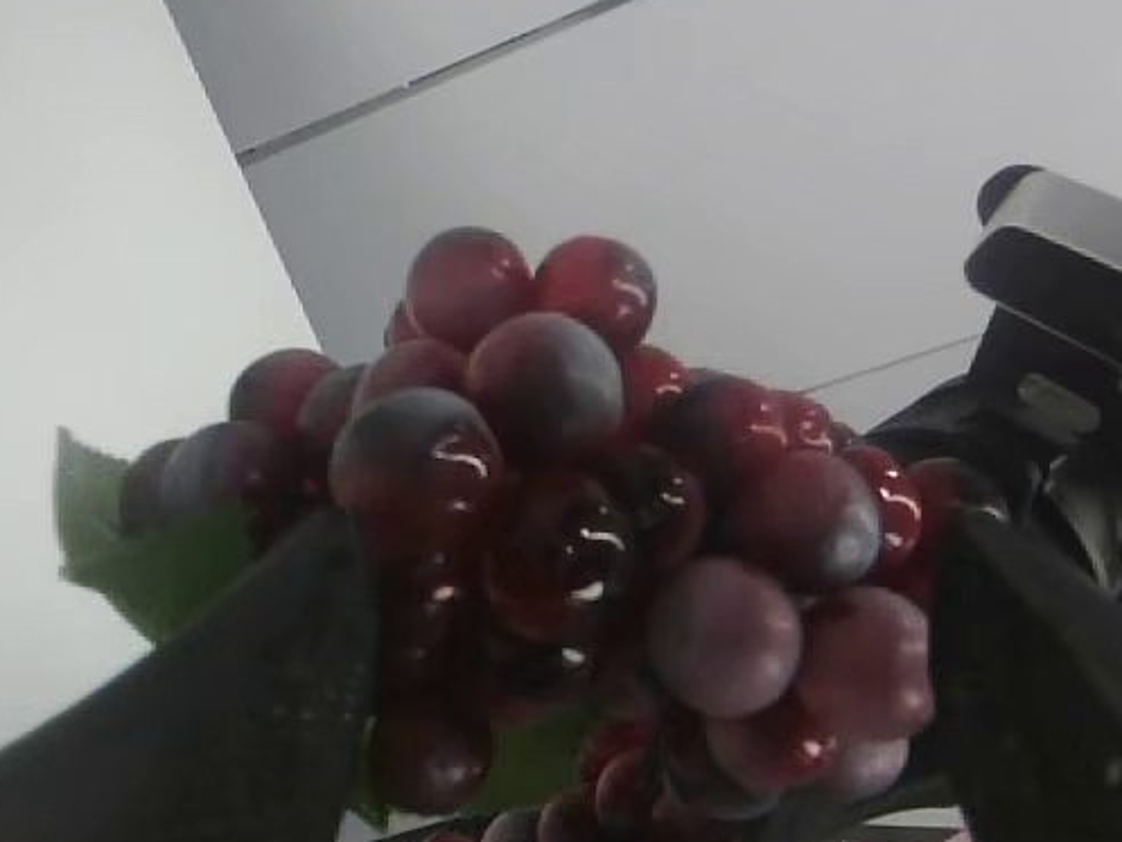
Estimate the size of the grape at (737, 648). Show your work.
Physical span ≈ 1.9 cm
Edge pixels: (659, 592), (786, 683)
Span in pixels = sqrt((786 - 659)^2 + (683 - 592)^2) = 156 px
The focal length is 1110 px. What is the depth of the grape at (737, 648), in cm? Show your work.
Depth = focal length * physical span / span in pixels = 1110 * 1.9 / 156 = 13.5 cm
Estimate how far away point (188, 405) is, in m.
0.61
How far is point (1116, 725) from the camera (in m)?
0.08
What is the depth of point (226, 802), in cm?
8.1
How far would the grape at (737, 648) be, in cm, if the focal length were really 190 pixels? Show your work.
Depth = focal length * physical span / span in pixels = 190 * 1.9 / 156 = 2.3 cm
